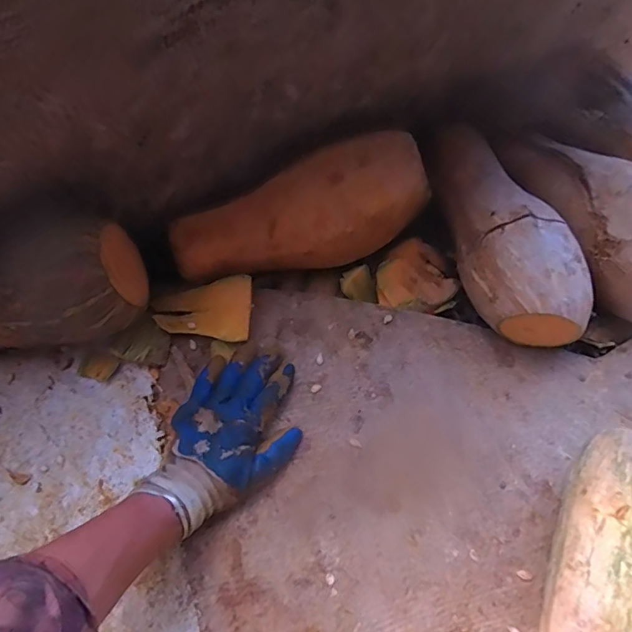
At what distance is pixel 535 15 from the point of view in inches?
20.57

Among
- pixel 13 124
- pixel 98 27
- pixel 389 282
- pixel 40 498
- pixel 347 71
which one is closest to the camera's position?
pixel 98 27

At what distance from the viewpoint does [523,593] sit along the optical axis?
1.349 feet

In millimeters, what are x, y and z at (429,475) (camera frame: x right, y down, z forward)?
(107, 149, 449)

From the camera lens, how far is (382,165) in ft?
1.669

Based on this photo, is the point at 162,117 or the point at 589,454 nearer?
the point at 589,454

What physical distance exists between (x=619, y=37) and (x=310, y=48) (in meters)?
0.436

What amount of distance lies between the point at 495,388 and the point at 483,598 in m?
0.188

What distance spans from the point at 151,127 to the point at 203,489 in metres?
0.330

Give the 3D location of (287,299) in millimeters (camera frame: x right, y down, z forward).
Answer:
(-32, -18, 535)

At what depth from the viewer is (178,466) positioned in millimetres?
422

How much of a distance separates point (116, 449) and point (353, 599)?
25.8 cm

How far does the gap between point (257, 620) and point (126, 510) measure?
0.149 meters

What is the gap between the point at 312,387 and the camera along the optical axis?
489 mm

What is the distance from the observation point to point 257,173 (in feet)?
1.816

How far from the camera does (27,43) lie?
0.345 metres

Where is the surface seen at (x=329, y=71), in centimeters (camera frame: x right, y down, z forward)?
(1.3, -24.2, 47.4)

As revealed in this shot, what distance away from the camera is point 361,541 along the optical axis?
429mm

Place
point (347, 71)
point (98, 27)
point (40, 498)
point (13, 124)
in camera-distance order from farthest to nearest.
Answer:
1. point (347, 71)
2. point (40, 498)
3. point (13, 124)
4. point (98, 27)

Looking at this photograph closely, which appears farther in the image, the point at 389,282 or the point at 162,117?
the point at 389,282

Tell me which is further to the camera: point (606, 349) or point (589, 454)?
point (606, 349)

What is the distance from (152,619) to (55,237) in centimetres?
34.3

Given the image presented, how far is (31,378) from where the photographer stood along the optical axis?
49.1cm
